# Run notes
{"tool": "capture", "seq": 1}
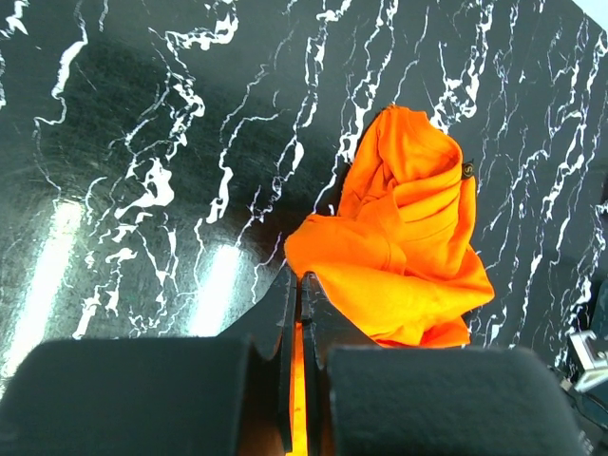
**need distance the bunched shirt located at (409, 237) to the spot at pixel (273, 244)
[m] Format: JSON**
{"answer_m": 0.125}

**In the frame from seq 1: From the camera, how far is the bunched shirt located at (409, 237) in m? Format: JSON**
{"answer_m": 0.316}

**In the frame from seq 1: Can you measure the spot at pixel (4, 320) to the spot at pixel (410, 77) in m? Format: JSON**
{"answer_m": 0.430}

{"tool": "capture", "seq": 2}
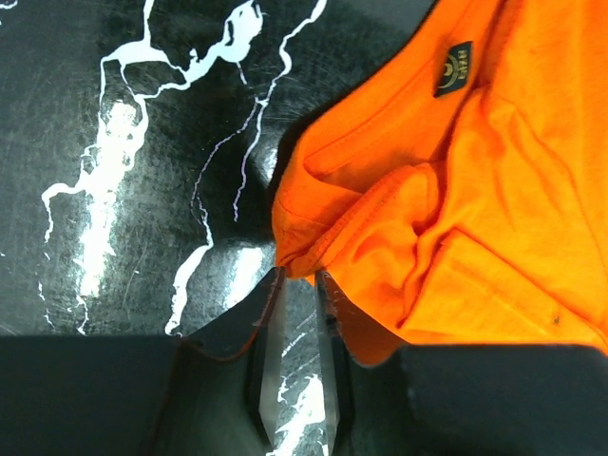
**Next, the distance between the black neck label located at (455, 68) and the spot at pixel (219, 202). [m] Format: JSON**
{"answer_m": 0.107}

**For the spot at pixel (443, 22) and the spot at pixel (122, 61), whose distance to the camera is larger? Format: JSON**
{"answer": "spot at pixel (443, 22)"}

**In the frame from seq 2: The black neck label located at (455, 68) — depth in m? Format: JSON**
{"answer_m": 0.143}

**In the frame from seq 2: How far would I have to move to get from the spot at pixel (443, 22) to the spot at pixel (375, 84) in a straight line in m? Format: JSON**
{"answer_m": 0.034}

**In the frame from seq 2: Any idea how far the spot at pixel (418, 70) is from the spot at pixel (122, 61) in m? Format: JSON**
{"answer_m": 0.108}

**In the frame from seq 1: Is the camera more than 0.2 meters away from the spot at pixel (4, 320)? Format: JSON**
{"answer": true}

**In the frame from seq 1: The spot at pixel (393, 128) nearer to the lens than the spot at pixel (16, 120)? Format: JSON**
{"answer": false}

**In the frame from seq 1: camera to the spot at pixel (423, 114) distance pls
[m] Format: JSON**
{"answer_m": 0.374}

